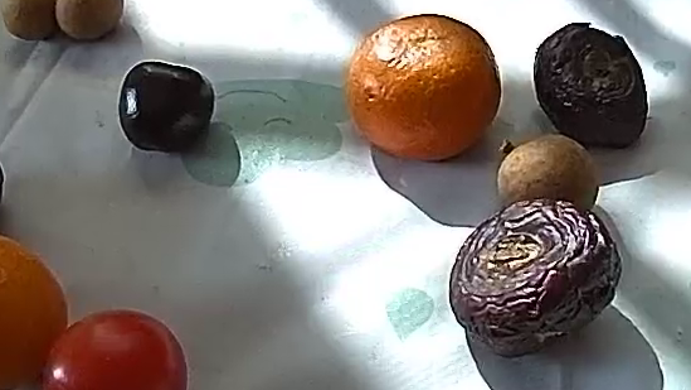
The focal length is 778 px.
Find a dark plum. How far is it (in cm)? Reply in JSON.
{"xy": [165, 104], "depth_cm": 20.7}
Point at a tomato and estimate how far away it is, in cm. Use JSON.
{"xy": [115, 379], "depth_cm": 14.7}
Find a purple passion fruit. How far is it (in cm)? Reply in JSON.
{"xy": [536, 274], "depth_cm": 15.9}
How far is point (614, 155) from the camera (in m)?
0.213
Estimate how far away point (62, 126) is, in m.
0.227
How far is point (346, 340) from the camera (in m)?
0.178
